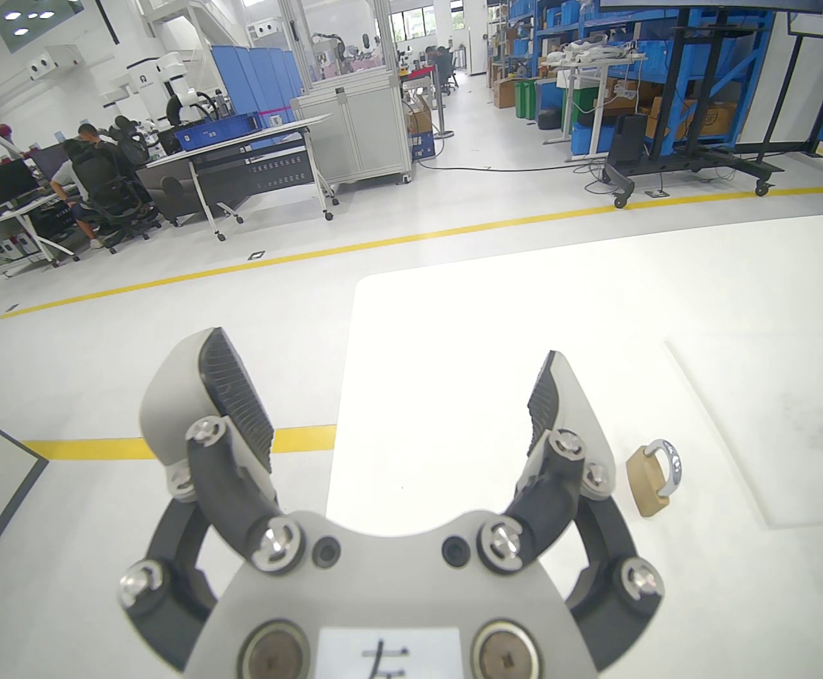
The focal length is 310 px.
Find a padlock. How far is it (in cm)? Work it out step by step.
Position in the image: (655, 479)
Endpoints: (645, 446), (666, 505)
Apparent span = √((666 - 645)² + (505 - 446)²) = 63 px
Physical span ≈ 4.3 cm
Depth = focal length · physical span / apparent span = 310 · 4.3 / 63 = 21.2 cm
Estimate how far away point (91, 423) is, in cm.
143.0
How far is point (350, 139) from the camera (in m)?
2.758
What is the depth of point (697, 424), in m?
0.265
